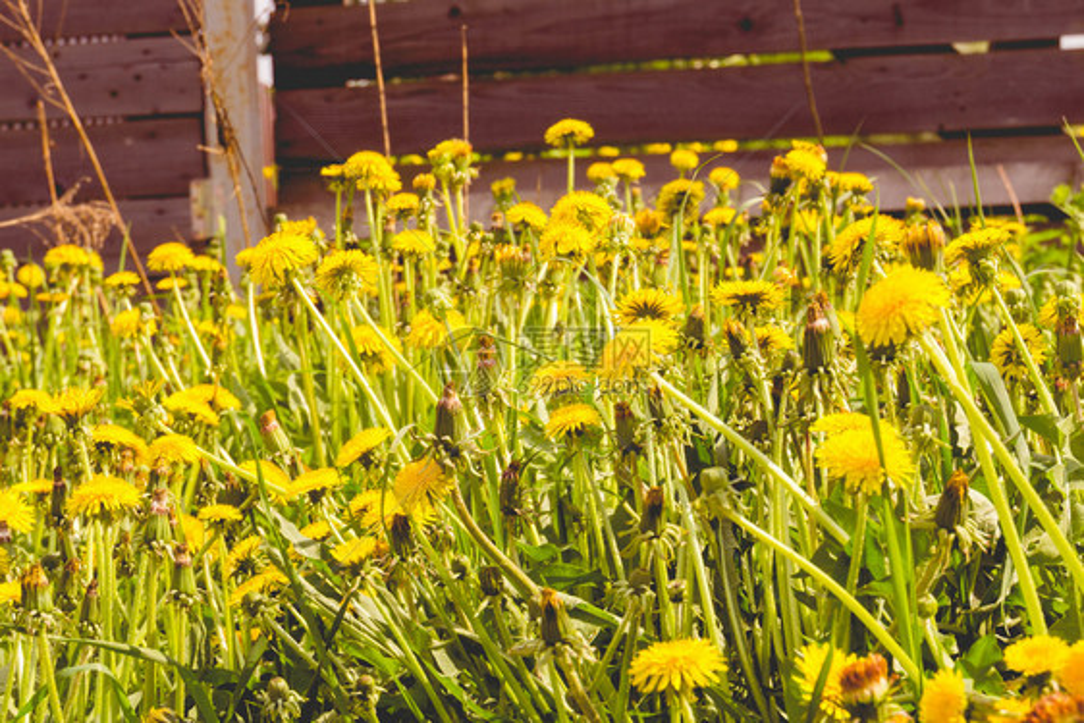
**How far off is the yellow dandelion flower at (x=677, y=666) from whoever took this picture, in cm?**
60.4 cm

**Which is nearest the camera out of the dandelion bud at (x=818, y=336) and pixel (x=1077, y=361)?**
The dandelion bud at (x=818, y=336)

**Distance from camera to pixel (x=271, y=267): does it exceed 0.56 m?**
Yes

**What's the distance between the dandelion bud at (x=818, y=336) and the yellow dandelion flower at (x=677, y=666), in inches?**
5.9 in

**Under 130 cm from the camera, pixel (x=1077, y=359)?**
Yes

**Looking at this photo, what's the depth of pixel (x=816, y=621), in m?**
0.729 m

